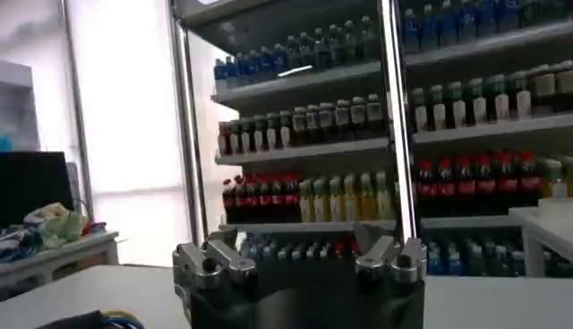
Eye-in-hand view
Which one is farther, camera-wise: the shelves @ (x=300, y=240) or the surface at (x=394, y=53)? the shelves @ (x=300, y=240)
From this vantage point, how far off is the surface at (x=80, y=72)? around 9.2 feet
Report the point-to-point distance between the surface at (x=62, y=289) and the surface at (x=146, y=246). around 6.9 feet
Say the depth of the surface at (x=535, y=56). around 4.1 feet
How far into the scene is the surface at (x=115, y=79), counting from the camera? around 8.7 feet
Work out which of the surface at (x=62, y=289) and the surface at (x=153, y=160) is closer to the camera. the surface at (x=62, y=289)
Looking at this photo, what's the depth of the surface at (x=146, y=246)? around 8.6 feet
